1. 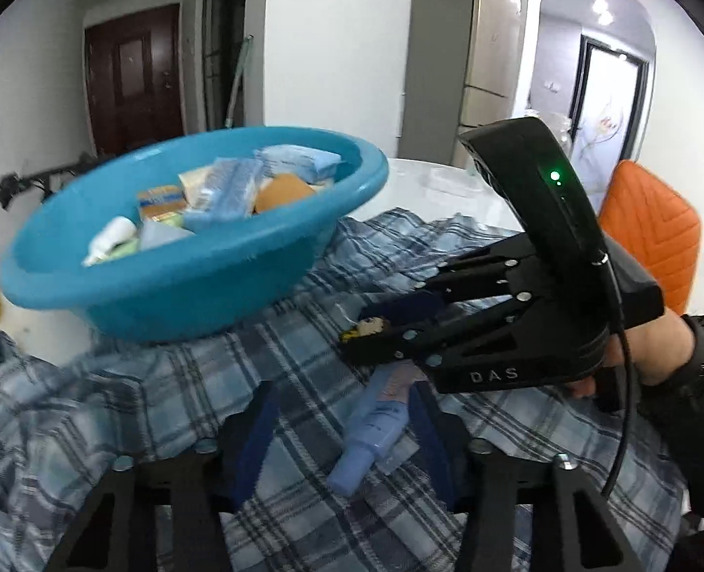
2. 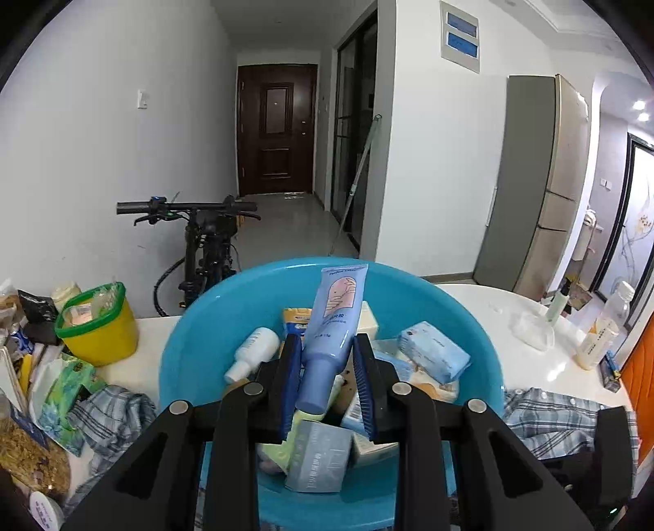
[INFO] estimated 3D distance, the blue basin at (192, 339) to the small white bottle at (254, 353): 8.1 cm
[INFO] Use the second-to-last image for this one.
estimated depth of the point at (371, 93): 157.5 cm
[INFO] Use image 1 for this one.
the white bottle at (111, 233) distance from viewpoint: 24.0 cm
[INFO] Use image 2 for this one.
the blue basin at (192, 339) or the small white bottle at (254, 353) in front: the blue basin
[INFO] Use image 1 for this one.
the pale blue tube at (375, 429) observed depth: 13.7 cm
